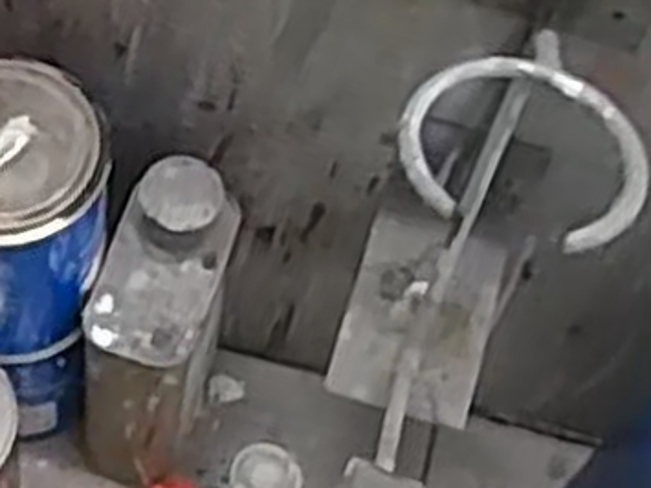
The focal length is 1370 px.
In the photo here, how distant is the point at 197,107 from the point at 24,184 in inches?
4.54

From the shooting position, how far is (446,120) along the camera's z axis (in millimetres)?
706

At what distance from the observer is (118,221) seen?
0.749 meters

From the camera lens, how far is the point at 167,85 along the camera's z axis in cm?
72.0

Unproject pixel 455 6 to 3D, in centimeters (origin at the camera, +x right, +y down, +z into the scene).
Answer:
(5.7, -10.7, 65.0)

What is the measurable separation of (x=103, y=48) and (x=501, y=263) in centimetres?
24.1

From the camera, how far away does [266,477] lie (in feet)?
2.866

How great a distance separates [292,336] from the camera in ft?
2.903

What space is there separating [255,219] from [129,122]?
98 millimetres

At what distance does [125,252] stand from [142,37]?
0.121 metres

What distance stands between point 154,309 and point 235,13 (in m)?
0.162

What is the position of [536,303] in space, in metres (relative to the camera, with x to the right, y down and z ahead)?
(0.124, 0.036, 0.844)

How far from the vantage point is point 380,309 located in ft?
2.381

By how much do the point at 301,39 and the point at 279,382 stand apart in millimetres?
306

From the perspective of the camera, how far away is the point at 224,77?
70.9 centimetres

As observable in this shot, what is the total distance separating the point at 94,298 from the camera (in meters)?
0.723

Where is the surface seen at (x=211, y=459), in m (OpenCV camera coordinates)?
(-0.073, 0.138, 0.876)

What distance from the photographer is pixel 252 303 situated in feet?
2.911
